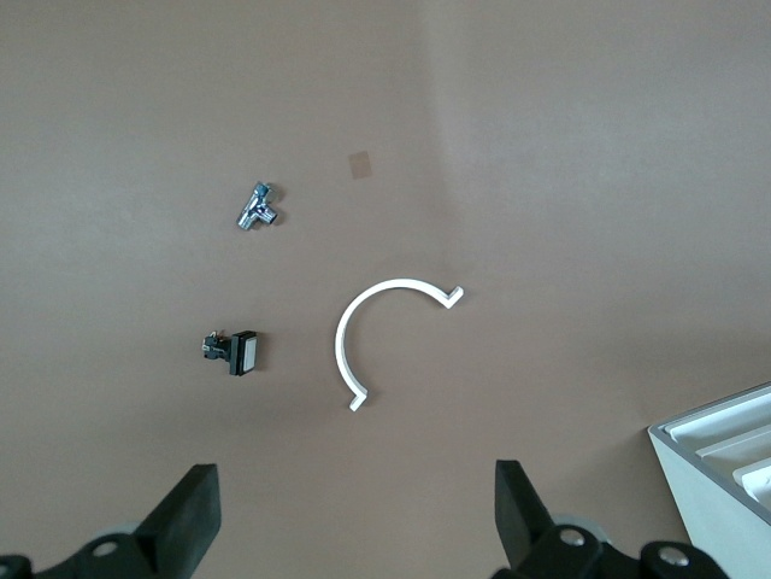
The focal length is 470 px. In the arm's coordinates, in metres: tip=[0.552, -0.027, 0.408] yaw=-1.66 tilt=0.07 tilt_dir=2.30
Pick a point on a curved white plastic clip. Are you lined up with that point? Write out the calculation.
Curved white plastic clip: at (394, 284)
Spot straight below the gripper: (396, 299)
Gap right in the image ≈ -0.001 m
Gap up in the image ≈ 0.021 m
Image right, in the arm's axes = (cos(yaw), sin(yaw)) = (cos(-1.66), sin(-1.66)) = (-0.089, -0.996)
Image up, in the arm's axes = (-sin(yaw), cos(yaw)) = (0.996, -0.089)
Move = gap right × image right + gap up × image up = -0.001 × (-0.089, -0.996) + 0.021 × (0.996, -0.089) = (0.021, -0.001) m
New position = tip + move = (0.552, -0.027) + (0.021, -0.001) = (0.573, -0.028) m
Distance to move = √(0.021² + (-0.001)²) = 0.021 m
Lined up (within 0.02 m)? 0.021 ≥ 0.02, so no
